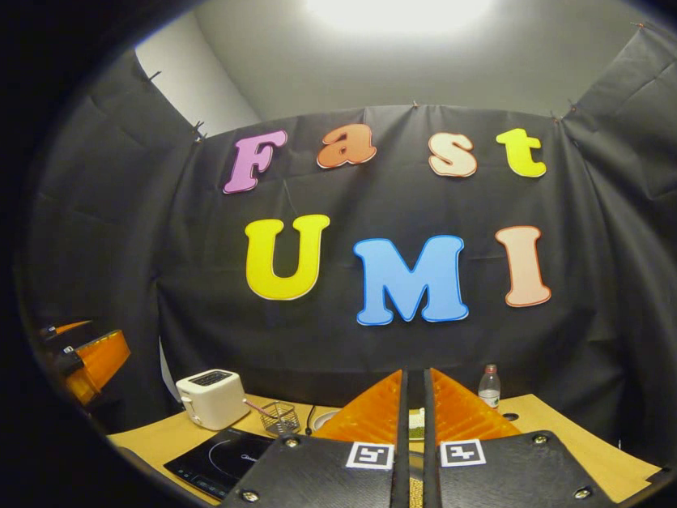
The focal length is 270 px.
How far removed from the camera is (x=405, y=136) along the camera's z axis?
0.93 metres

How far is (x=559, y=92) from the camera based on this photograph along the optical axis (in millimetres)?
1313

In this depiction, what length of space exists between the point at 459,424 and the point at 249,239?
0.97 meters

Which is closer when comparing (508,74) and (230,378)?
(230,378)

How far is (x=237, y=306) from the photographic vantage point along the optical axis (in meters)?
0.91

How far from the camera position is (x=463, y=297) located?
2.365 feet

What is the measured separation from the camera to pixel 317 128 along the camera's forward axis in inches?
40.88

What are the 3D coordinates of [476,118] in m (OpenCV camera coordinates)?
(0.548, -0.689, 0.879)

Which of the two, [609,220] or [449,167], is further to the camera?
[449,167]

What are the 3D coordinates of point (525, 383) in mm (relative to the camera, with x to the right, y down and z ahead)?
(588, 504, 602)

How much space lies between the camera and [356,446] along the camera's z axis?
63mm

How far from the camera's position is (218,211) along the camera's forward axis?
1.00m

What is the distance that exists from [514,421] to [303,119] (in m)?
1.53

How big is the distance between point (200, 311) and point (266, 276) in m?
0.35

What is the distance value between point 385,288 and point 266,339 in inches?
18.52

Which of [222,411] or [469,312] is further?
[469,312]

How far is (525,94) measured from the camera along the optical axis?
1542 mm
